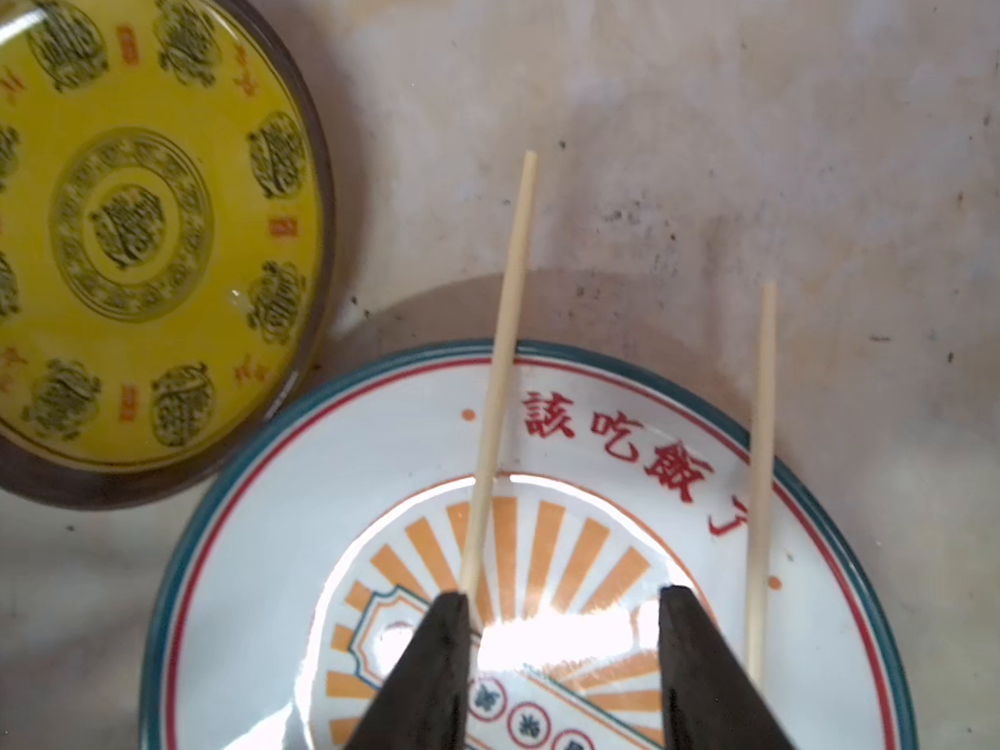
I'm aiming for the white sunburst plate at [277, 520]: left or right from here? left
Tell me how much farther the gripper must advance to line up with the white sunburst plate at [277, 520]. No need to be exact. Spell it out. two inches
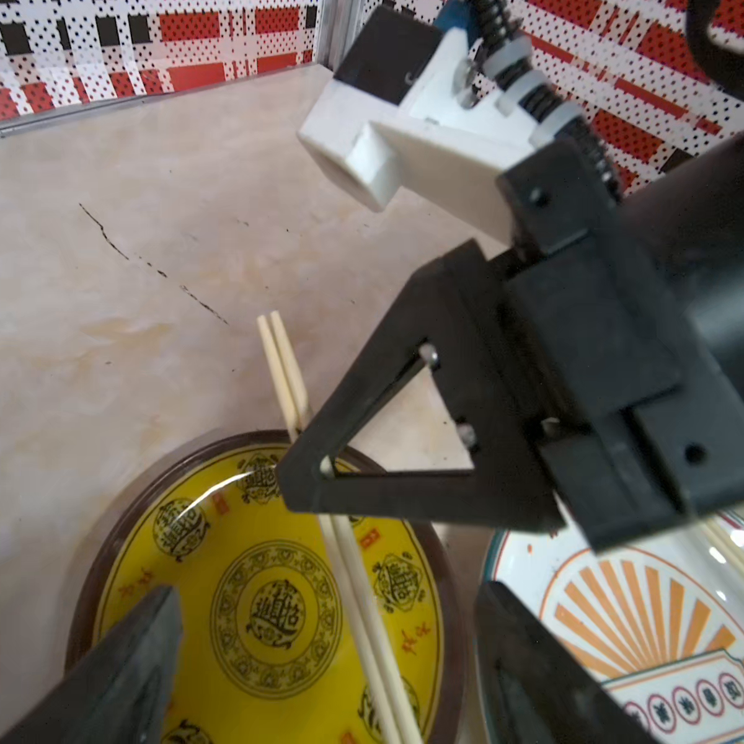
I'm aiming for the yellow plate at [142, 560]: left or right from here? left
Tell me how much farther the gripper must advance to line up with the yellow plate at [142, 560]. No need to be exact. Spell it out. two inches
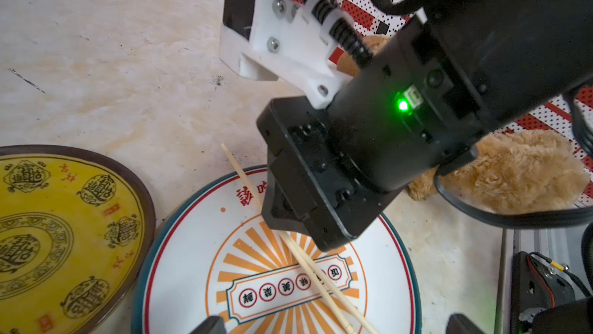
I'm aiming for the plate at [183, 260]: left or right from here? left
Tell me how much farther the gripper must advance to line up with the plate at [183, 260]. No need to be exact. Spell it out. three inches
